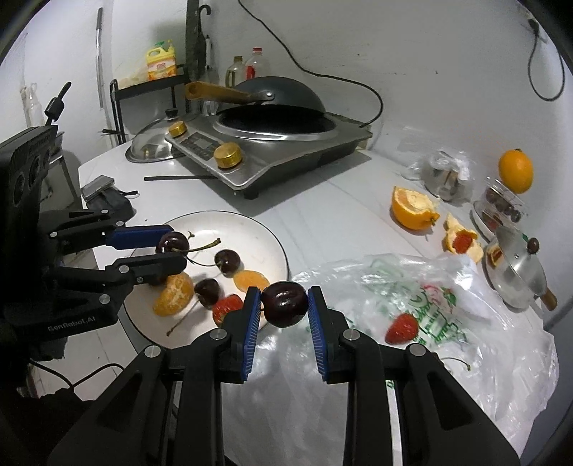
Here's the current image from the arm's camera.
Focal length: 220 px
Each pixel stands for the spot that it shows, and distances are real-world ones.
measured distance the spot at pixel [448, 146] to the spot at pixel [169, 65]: 44.4 inches
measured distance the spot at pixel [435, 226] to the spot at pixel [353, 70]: 19.1 inches
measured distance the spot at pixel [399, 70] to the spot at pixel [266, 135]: 17.0 inches
